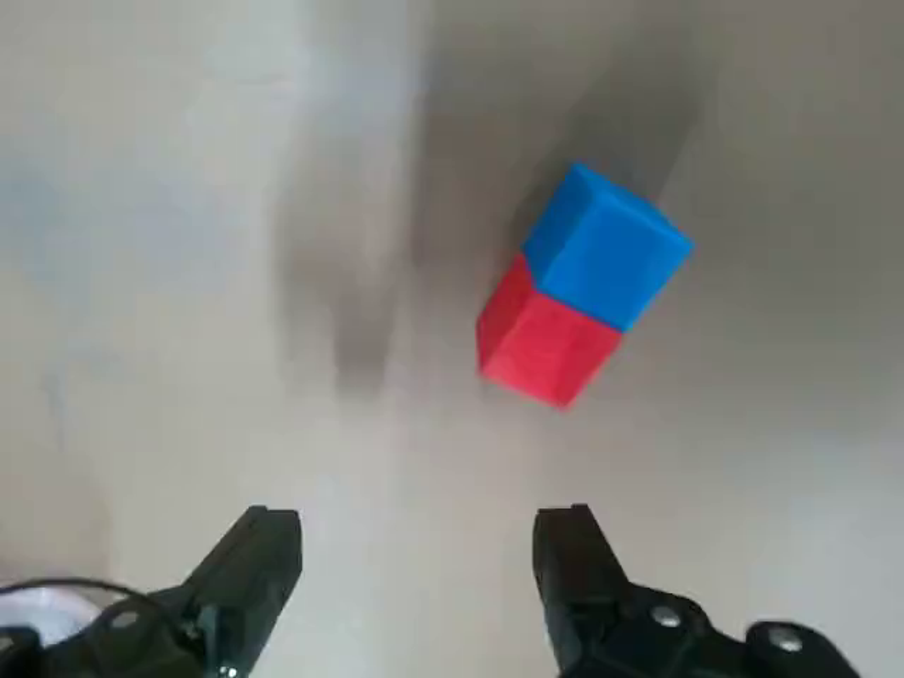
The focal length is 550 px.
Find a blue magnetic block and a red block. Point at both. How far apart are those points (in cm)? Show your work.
Blue magnetic block: pixel (601, 250), depth ~ 15.6 cm
Red block: pixel (541, 346), depth ~ 17.1 cm
Gap in the image plane ~ 3.1 cm
Depth gap = 17.1 - 15.6 = 1.5 cm
Total distance = sqrt(gap in the image plane**2 + depth gap**2) = sqrt(3.1**2 + 1.5**2) = 3.4 cm
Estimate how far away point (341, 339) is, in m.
0.212
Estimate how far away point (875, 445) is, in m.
0.244
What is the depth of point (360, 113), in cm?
17.2
